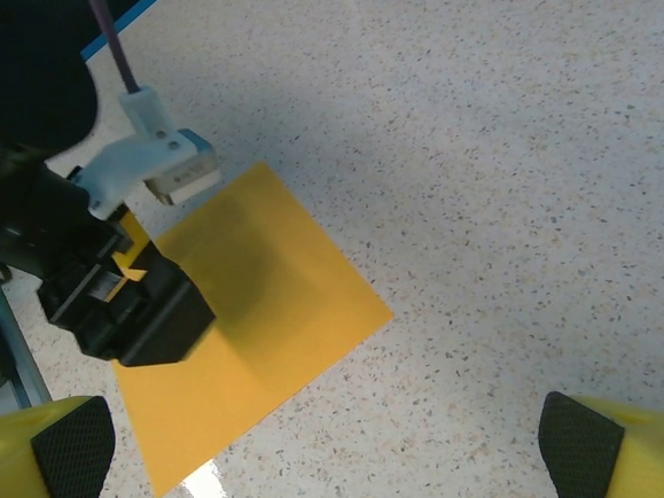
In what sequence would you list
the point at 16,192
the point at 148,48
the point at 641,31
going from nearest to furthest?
1. the point at 16,192
2. the point at 641,31
3. the point at 148,48

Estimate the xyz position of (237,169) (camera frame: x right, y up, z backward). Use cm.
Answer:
(-8.6, 7.3, -41.0)

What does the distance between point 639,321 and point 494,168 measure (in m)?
0.136

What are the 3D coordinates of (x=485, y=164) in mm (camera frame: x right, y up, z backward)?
(113, 62, -332)

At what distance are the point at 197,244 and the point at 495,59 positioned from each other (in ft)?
0.972

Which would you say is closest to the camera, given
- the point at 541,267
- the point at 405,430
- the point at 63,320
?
the point at 63,320

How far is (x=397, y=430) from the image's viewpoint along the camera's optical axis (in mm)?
263

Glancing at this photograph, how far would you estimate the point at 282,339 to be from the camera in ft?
1.032

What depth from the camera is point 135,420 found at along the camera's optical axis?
1.040 ft

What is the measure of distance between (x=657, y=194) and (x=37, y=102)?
13.25 inches

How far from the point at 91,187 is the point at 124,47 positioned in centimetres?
43.7

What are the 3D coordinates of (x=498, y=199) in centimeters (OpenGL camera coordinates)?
(11.6, 3.5, -31.6)

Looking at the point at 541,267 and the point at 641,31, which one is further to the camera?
the point at 641,31

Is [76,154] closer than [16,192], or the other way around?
[16,192]

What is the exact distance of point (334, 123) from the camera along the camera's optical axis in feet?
1.315

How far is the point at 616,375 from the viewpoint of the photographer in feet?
0.800

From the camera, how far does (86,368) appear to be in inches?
13.88

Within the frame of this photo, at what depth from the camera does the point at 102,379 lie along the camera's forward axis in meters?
0.343

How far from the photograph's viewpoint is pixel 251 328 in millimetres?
325

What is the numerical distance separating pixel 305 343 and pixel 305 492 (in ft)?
0.299

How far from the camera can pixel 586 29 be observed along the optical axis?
364 millimetres

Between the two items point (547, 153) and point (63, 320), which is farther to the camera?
point (547, 153)

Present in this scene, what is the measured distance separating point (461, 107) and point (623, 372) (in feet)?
0.735
